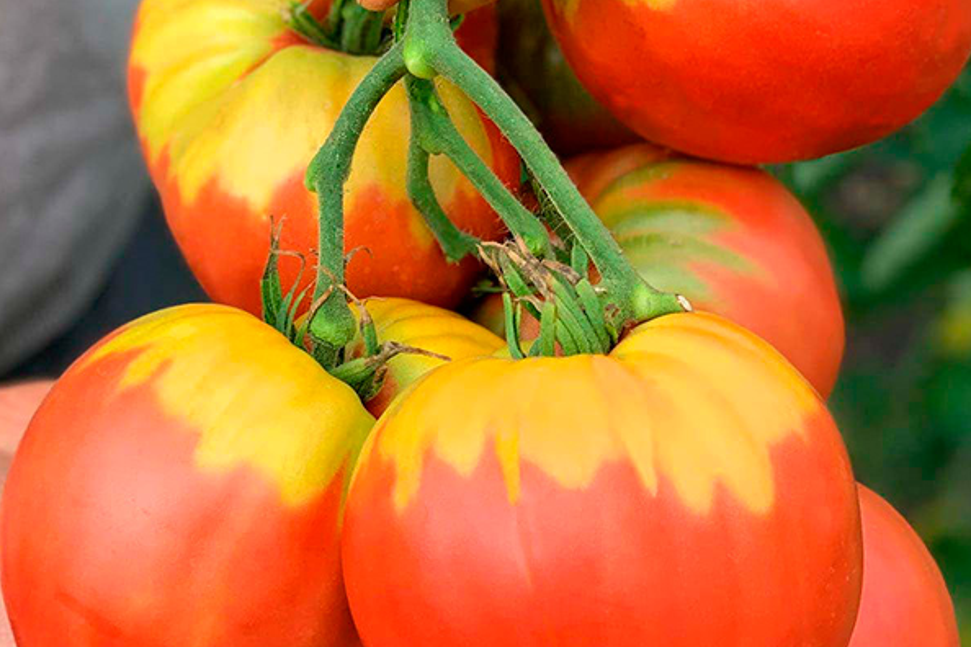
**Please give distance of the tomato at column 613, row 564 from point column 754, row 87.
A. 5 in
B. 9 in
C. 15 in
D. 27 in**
A.

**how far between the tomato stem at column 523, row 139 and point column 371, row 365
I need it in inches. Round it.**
2 in

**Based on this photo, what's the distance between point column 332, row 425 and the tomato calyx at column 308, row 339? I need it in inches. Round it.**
1 in

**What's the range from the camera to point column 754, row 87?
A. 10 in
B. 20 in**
B.

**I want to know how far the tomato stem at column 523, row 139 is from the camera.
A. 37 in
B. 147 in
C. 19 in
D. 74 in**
C.

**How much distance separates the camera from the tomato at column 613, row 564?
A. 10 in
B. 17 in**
B.

